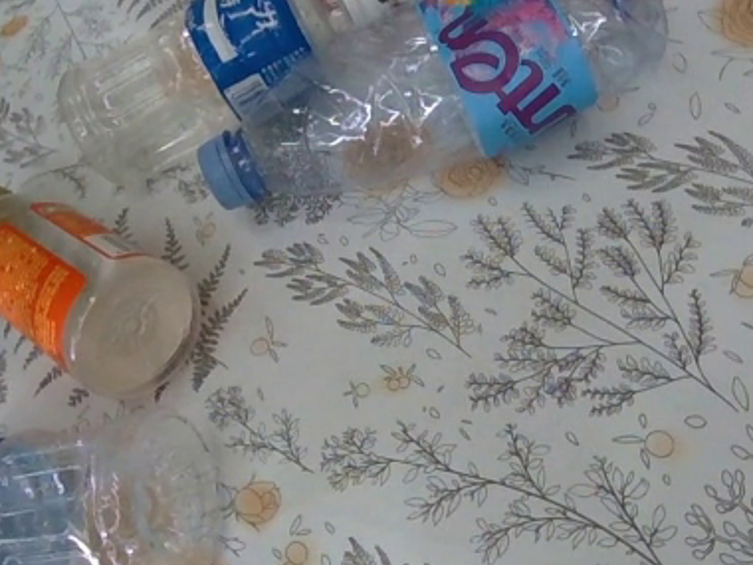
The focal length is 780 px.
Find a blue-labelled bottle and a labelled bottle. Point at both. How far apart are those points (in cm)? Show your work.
Blue-labelled bottle: pixel (500, 58), depth ≈ 29.1 cm
Labelled bottle: pixel (107, 310), depth ≈ 28.7 cm
Difference in the image plane ≈ 17.4 cm
Depth difference = 29.1 − 28.7 = 0.4 cm
Distance = √(difference in the image plane² + depth difference²) = √(17.4² + 0.4²) = 17.4 cm
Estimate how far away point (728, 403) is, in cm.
25.1
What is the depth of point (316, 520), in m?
0.279
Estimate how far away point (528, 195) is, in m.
0.317
